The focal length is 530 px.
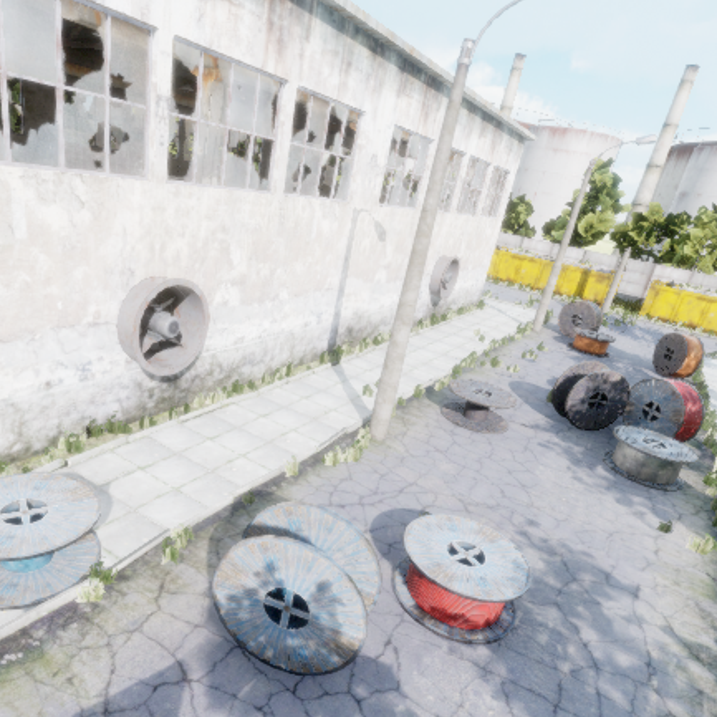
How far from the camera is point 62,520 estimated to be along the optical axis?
7.26m

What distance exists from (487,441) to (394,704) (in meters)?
9.44

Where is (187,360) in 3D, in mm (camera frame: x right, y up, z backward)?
(-4053, -68, -12264)

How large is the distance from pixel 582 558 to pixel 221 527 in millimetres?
7149

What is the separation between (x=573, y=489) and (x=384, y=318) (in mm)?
11788

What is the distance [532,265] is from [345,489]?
40.3m

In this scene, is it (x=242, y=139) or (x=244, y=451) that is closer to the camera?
(x=244, y=451)

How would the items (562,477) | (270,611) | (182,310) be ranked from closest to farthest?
1. (270,611)
2. (182,310)
3. (562,477)

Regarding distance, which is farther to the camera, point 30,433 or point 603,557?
point 603,557

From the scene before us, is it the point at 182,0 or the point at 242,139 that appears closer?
the point at 182,0

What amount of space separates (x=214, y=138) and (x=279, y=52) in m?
3.70

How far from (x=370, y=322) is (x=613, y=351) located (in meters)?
15.4

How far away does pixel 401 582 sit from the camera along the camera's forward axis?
346 inches

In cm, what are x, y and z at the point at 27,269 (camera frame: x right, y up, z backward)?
(-579, 154, -900)

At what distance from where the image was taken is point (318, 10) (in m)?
13.8

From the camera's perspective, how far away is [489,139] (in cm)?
2750

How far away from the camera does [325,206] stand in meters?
16.6

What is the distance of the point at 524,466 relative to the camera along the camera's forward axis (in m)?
14.2

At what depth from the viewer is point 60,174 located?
911 cm

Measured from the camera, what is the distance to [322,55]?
1440 cm

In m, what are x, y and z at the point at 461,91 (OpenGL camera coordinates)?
(2.05, 5.42, -11.65)

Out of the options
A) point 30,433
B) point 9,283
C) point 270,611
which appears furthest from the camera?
point 30,433

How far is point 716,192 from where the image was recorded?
71672mm
